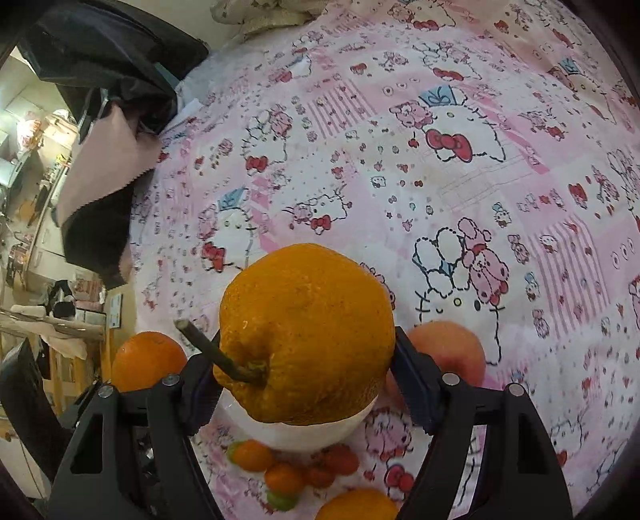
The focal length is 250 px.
depth check: the spot at pixel x=125, y=197 vs the spot at pixel x=264, y=293, which is farther
=> The spot at pixel x=125, y=197.
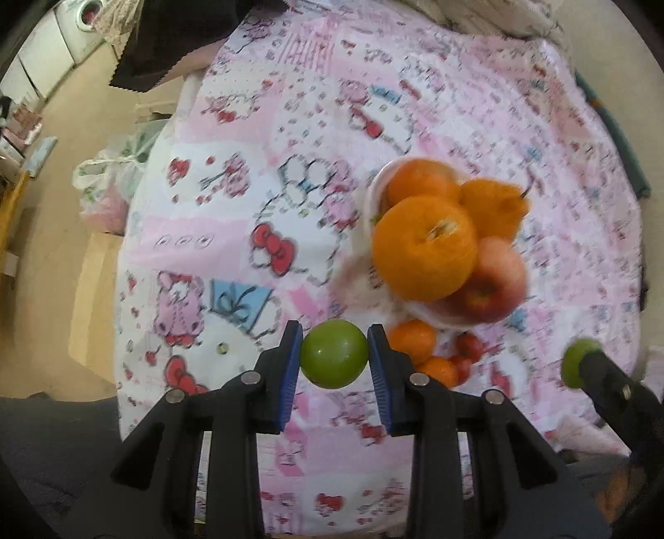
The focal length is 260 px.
depth check: the spot at pixel x=226, y=310 vs the spot at pixel x=308, y=188, which is farther
=> The spot at pixel x=308, y=188.
